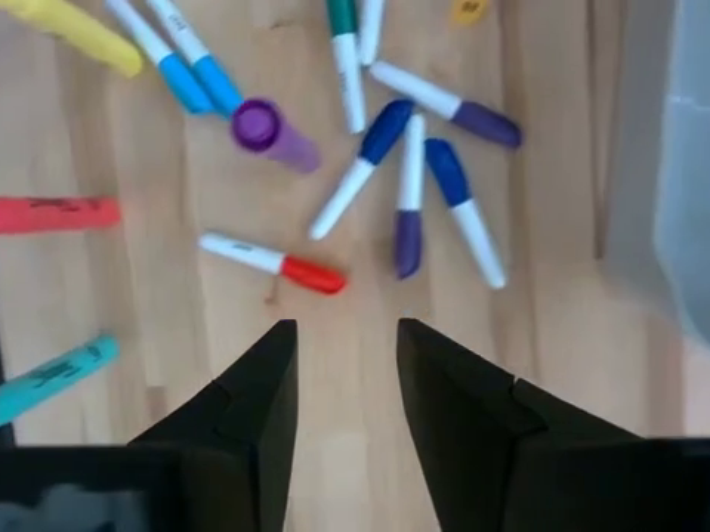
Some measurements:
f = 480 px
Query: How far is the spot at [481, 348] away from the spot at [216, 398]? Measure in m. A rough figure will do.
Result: 0.23 m
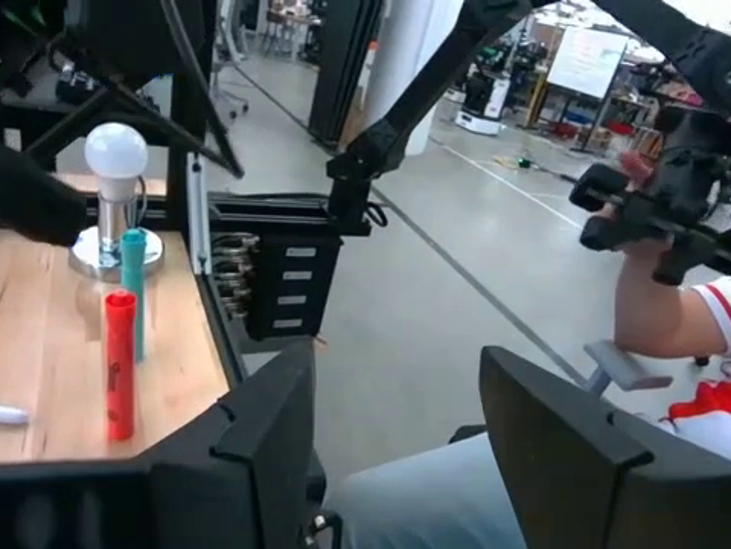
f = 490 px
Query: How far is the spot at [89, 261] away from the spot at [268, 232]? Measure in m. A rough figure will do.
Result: 0.24 m
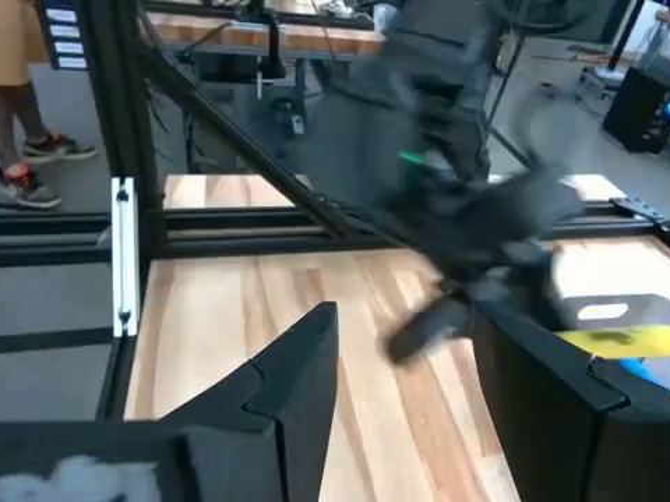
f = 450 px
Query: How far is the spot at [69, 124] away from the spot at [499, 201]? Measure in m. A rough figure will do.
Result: 2.71 m
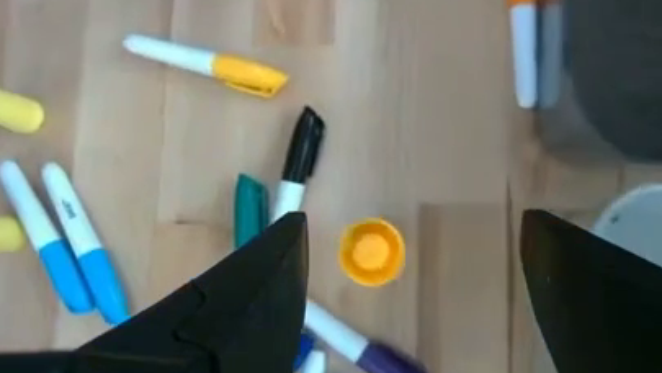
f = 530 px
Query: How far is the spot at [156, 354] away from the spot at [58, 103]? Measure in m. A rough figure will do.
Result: 0.27 m
